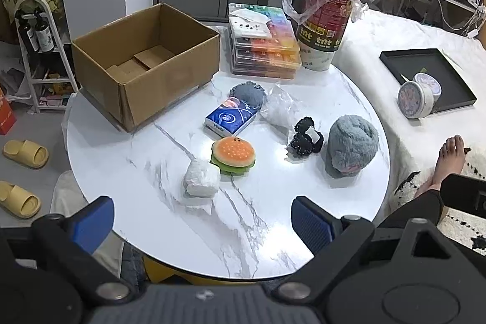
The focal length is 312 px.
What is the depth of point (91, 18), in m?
1.097
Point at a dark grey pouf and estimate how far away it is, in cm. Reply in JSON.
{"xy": [248, 94], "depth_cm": 53.2}
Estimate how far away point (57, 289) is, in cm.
5.5
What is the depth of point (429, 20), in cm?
184.9
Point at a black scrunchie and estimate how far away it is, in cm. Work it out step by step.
Pixel: (305, 137)
Endpoints: (295, 124), (312, 153)
Size in the image = √((312 - 295)² + (153 - 124)²) = 34 px
Real size ≈ 5.2 cm
Depth = focal length · real size / size in the image = 312 · 5.2 / 34 = 47.7 cm
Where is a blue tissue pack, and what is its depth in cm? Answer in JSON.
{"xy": [229, 118], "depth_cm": 47.9}
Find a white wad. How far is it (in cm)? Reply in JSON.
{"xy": [201, 179], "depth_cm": 39.2}
